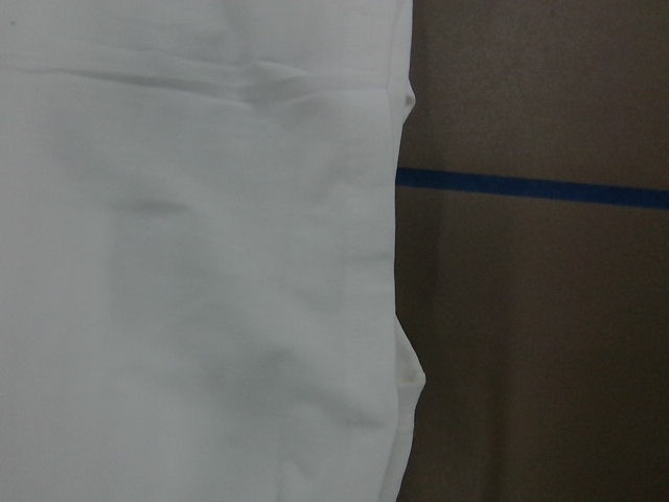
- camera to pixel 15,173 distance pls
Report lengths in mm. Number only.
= 266
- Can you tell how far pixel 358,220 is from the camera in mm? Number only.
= 247
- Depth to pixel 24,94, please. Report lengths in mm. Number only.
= 273
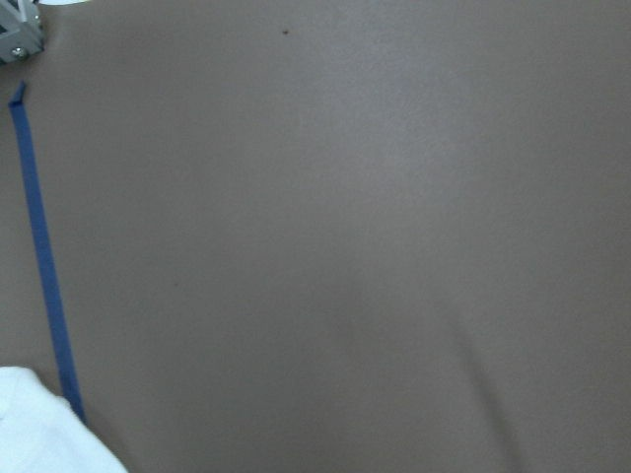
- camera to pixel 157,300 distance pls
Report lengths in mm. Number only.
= 264
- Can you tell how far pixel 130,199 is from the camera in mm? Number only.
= 282
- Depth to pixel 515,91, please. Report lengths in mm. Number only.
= 276
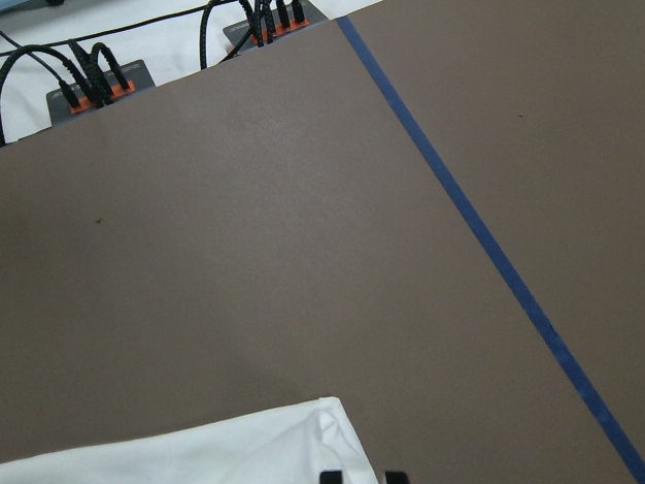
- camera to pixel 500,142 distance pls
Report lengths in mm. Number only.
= 332
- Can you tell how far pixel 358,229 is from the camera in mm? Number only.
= 305
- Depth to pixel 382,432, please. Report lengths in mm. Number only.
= 263
